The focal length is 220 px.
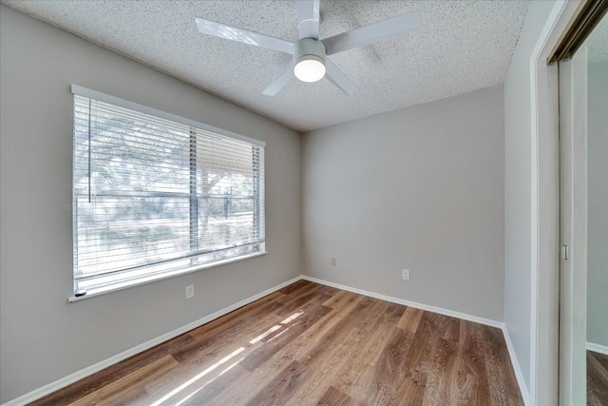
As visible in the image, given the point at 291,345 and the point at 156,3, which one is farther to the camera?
the point at 291,345

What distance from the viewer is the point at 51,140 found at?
4.78 ft

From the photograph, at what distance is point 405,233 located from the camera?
268 cm

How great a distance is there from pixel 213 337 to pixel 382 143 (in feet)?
9.43

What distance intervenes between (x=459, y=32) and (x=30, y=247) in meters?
3.15

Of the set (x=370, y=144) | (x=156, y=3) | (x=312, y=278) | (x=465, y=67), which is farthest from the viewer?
(x=312, y=278)

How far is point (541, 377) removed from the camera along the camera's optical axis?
3.84 feet

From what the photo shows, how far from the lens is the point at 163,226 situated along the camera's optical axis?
79.2 inches

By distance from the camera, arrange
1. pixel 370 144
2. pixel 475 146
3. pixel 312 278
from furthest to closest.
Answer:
pixel 312 278
pixel 370 144
pixel 475 146

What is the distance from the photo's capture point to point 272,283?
3072 millimetres

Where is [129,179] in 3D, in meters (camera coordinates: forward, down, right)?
(1.78, -0.19, -1.42)

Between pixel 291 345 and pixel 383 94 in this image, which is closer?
pixel 291 345

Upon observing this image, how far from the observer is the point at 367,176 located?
9.74 feet

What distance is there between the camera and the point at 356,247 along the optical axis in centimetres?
306

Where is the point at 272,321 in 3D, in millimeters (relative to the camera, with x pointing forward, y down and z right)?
(2316, 1255, -336)

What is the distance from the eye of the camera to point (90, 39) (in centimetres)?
160

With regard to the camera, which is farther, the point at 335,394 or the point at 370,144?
the point at 370,144

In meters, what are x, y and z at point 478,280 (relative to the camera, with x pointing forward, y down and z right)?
(2.27, 0.81, 1.81)

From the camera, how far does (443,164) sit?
2.45 meters

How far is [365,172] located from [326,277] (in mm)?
1669

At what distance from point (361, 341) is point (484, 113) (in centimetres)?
255

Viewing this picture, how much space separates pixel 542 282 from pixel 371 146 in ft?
7.04

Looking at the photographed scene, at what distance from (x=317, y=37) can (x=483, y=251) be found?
97.5 inches
